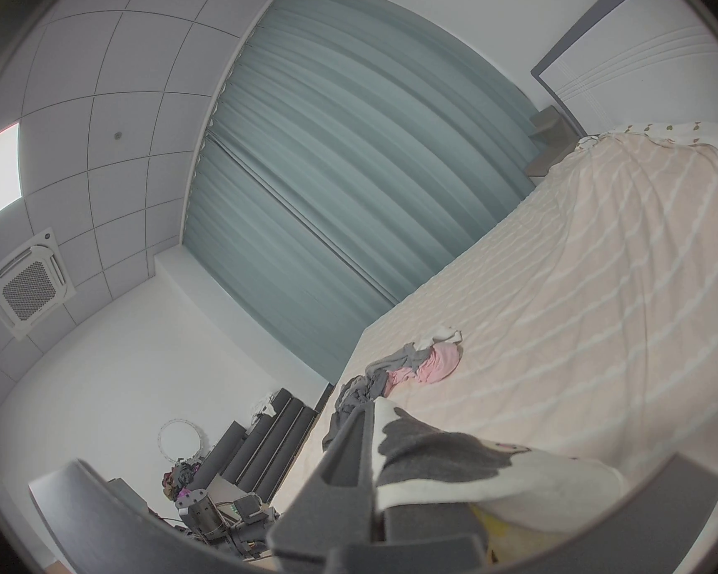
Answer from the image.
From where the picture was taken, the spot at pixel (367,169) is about 4.5 ft away.
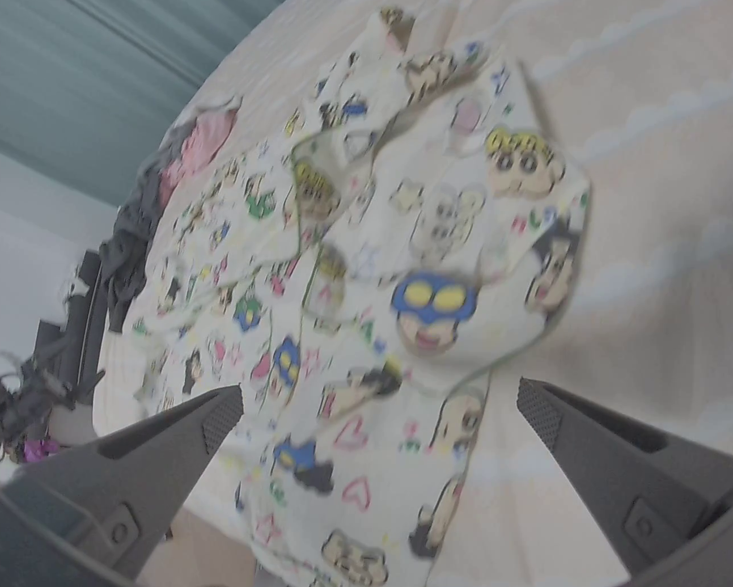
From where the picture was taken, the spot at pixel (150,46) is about 3.1 ft away.
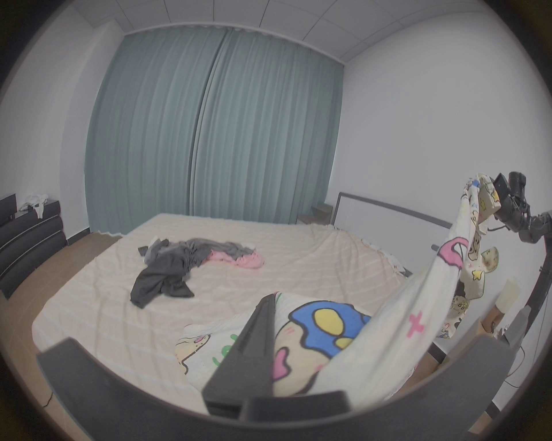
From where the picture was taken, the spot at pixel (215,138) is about 4.7 ft away.
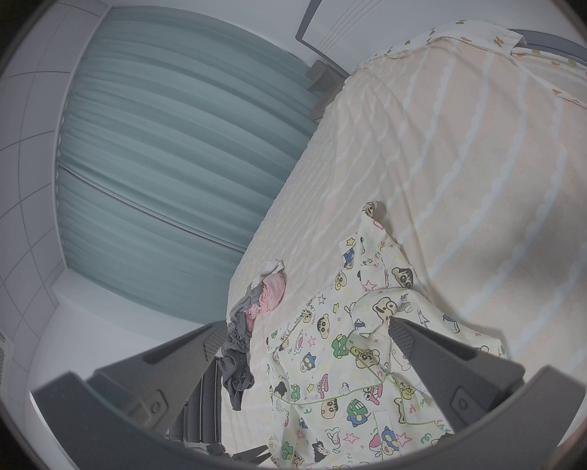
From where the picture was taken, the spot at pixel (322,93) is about 3.7 ft away.
